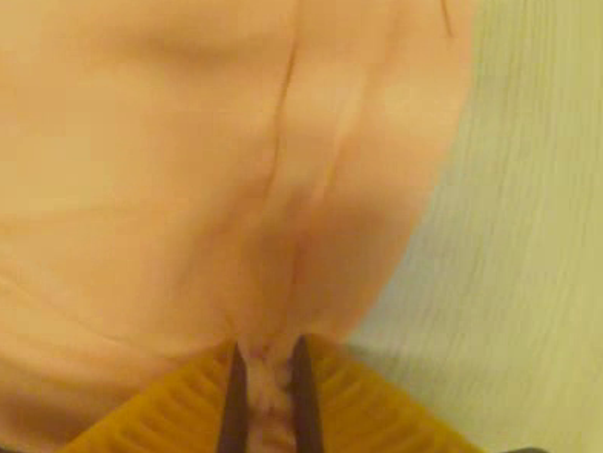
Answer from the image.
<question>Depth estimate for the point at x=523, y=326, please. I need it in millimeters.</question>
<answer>About 149 mm.</answer>
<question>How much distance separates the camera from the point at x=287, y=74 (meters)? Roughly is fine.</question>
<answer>Its depth is about 0.14 m.</answer>
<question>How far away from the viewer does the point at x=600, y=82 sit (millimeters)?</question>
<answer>It's roughly 153 mm from the lens.</answer>
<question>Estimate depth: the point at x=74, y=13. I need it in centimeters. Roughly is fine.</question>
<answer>Roughly 13 cm.</answer>
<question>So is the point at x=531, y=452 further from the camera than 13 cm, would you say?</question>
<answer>no</answer>
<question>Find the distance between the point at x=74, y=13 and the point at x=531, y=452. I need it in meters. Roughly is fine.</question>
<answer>Around 0.18 m.</answer>
